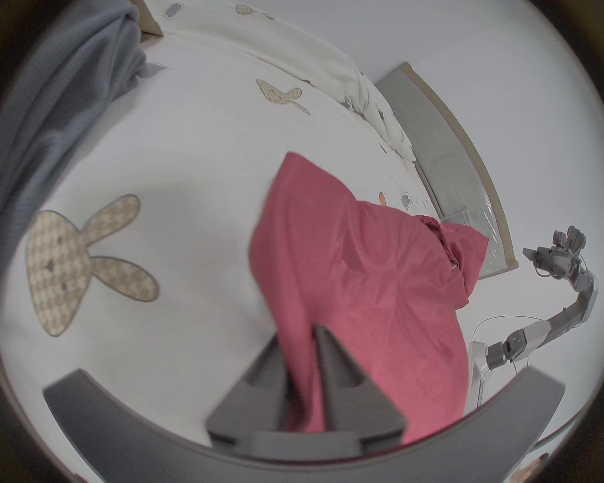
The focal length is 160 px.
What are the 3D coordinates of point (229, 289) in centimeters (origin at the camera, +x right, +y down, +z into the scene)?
(-3.7, 2.4, 7.7)

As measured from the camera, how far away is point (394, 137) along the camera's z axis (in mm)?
448

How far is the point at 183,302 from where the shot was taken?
0.062m

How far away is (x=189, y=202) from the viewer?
0.251ft

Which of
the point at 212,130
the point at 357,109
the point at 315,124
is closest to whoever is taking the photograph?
the point at 212,130

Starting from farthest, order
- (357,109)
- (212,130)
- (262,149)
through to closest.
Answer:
(357,109)
(262,149)
(212,130)

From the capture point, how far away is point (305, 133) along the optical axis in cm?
16.9

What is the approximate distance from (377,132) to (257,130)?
49.3 cm

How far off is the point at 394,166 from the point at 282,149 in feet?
1.365

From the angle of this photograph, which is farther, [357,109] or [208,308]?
[357,109]

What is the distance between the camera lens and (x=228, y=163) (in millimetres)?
98

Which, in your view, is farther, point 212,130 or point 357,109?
point 357,109

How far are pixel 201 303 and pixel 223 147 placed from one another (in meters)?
0.103

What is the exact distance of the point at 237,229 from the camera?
0.294 ft

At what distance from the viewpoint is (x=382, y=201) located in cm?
24.0

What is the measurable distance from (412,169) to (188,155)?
927 mm

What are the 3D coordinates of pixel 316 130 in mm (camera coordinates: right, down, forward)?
(19, -147, 189)

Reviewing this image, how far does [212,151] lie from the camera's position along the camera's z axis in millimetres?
93

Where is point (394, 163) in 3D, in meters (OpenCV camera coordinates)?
(0.280, -0.238, 0.422)

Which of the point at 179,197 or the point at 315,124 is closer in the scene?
the point at 179,197

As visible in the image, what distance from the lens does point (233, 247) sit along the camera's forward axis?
86 mm

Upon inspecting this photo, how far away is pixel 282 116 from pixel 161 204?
15.9 cm

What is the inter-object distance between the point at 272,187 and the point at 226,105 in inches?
3.88
